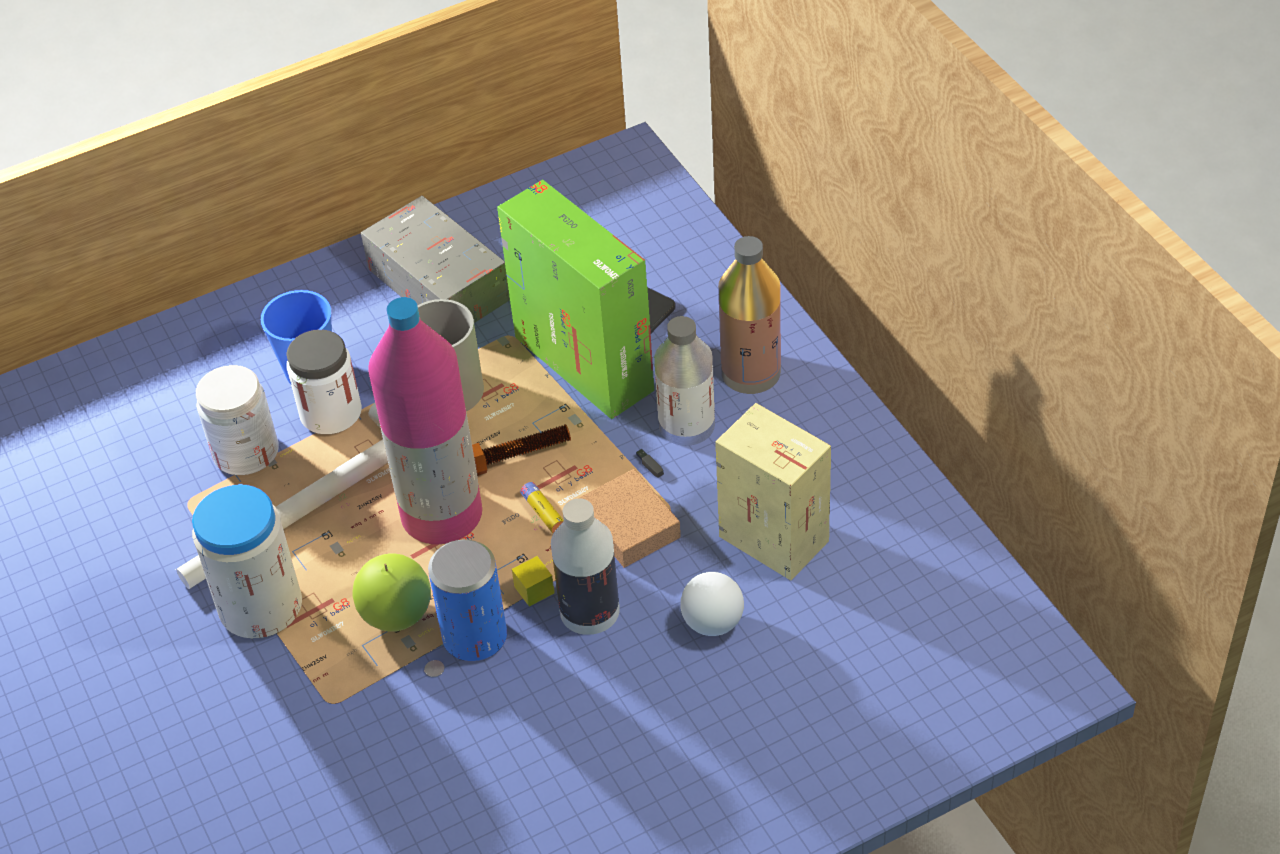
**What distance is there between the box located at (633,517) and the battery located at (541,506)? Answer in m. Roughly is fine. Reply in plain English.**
Looks like 0.1m.

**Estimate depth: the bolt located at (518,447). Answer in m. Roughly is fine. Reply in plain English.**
I'd say 2.3m.

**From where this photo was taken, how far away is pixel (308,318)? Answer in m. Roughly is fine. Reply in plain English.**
Approximately 2.4m.

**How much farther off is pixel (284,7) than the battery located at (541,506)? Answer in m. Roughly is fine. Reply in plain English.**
About 1.8m.

